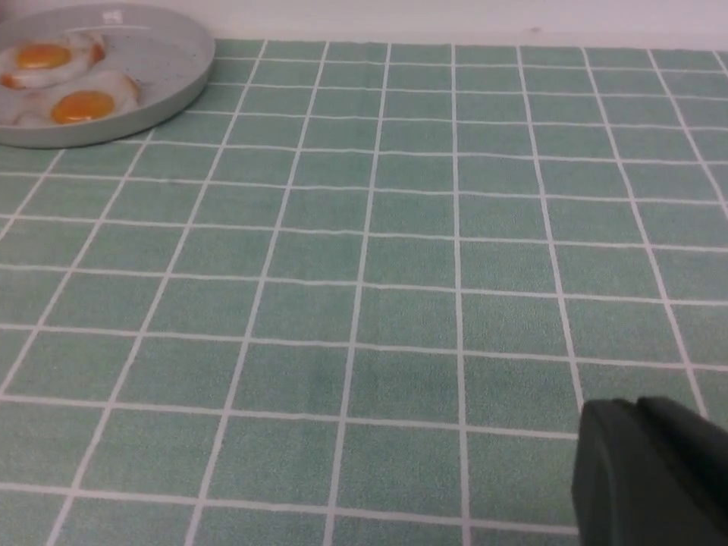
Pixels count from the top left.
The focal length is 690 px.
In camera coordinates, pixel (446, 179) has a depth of 40.6 cm.
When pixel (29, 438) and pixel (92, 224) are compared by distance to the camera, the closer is pixel (29, 438).
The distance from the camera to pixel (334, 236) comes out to 36.8 cm.
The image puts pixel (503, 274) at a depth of 34.5 cm.
